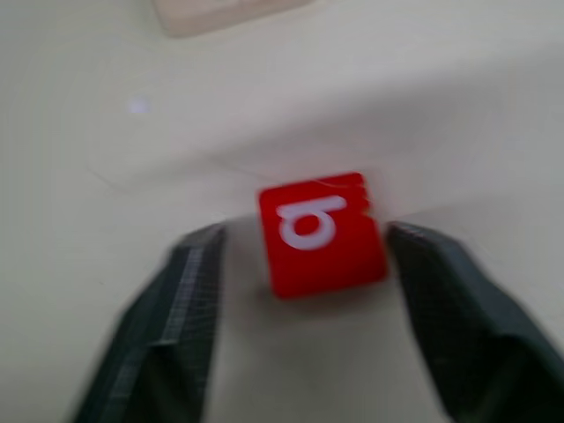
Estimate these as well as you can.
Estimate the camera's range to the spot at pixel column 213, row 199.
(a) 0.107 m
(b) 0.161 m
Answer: a
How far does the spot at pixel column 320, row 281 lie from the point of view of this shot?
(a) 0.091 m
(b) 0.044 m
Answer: a
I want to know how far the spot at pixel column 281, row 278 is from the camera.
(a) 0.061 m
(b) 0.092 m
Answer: b
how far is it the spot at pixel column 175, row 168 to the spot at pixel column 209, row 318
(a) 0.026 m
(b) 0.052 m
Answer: b
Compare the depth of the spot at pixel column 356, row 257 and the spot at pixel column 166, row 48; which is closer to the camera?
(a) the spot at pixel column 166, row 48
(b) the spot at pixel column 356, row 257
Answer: b
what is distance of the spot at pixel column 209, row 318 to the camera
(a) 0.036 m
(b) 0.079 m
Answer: b
